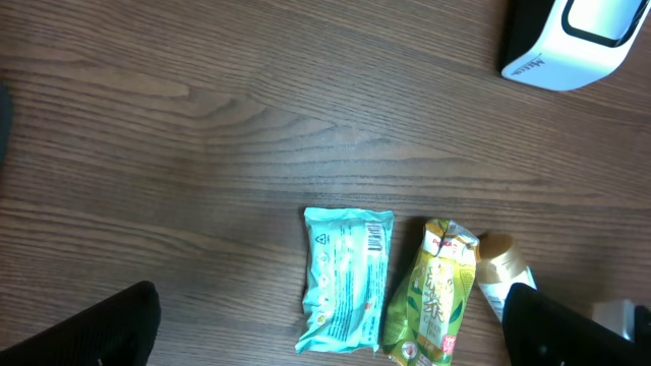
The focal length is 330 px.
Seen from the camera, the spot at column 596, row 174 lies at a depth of 14 in.
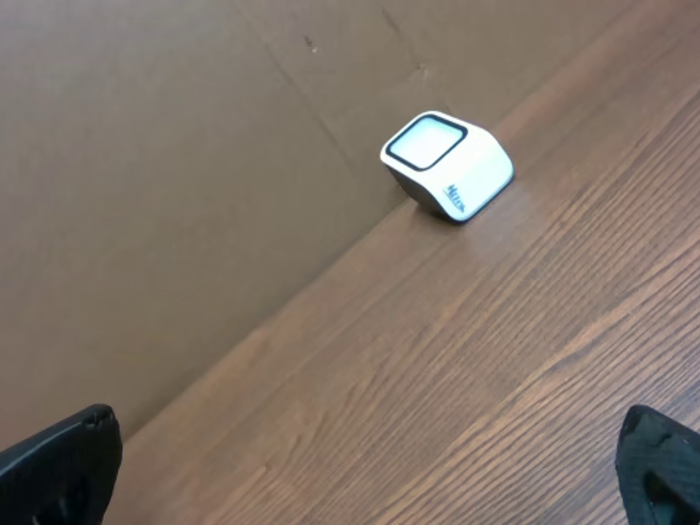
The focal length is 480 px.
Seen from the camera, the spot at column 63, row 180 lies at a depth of 22 in.
